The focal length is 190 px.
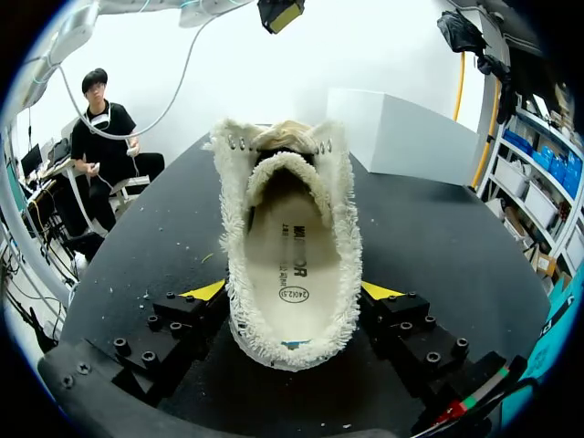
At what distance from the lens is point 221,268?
0.141 meters

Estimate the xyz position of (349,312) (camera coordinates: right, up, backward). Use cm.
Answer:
(2.5, -4.4, -7.7)

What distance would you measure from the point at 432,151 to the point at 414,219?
0.183 metres

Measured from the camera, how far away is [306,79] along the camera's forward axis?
114.3 centimetres

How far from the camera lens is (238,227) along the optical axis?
9.8cm

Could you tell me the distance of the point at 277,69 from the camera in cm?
108.2

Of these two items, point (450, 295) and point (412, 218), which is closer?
point (450, 295)

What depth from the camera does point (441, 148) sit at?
10.89 inches

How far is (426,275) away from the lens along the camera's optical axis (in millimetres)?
143

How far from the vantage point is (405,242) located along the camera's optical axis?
0.177 meters

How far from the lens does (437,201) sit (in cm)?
25.4

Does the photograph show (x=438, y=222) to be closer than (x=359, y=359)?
No

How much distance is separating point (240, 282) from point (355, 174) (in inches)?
10.49

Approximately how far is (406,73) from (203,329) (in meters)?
1.804

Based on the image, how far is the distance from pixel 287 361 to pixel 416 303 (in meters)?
0.063

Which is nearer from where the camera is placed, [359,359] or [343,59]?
[359,359]

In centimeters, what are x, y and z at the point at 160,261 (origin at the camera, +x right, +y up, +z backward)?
(-11.9, -4.0, -13.8)
